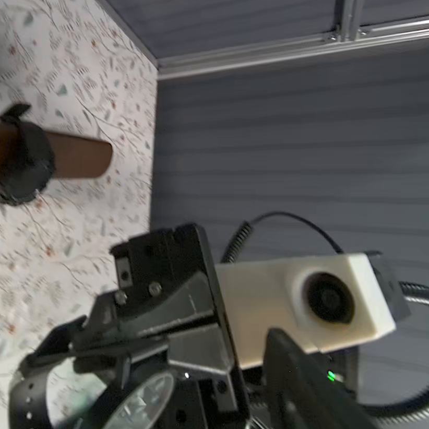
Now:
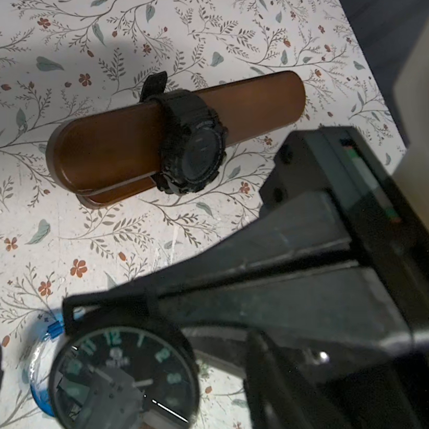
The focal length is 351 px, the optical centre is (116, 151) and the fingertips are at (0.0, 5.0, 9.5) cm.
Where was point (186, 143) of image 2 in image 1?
[25, 170]
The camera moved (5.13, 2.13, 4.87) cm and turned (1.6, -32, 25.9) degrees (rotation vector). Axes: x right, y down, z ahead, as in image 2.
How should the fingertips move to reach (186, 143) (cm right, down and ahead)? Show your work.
In image 1: (25, 170)
Lens distortion: small
Corrected for the turn = (25, 170) rotated by (-1.6, 32, -25.9) degrees = (240, 174)
Parallax in x = 240 − 186 = 54 px
Pixels from centre = 240 − 116 = 124 px
Depth = (focal length × move right − pixels from centre × move ahead) / parallax = (351 × 5.13 − 124 × 4.87) / 54 = (1800.63 − 603.88) / 54 = 1196.75 / 54 = 22.2 cm
Right of the camera = (x − centre x) × depth / focal length = (186 − 116) × 22.2 / 351 = 4.4 cm
Down from the camera = (y − centre y) × depth / focal length = (143 − 151) × 22.2 / 351 = -0.5 cm
Offset = (right, down, depth) − fingertips = (4.4, -0.5, 22.2) − (0.0, 5.0, 9.5) = (4.4, -5.5, 12.7) cm
Is that point where the fingertips would close? no
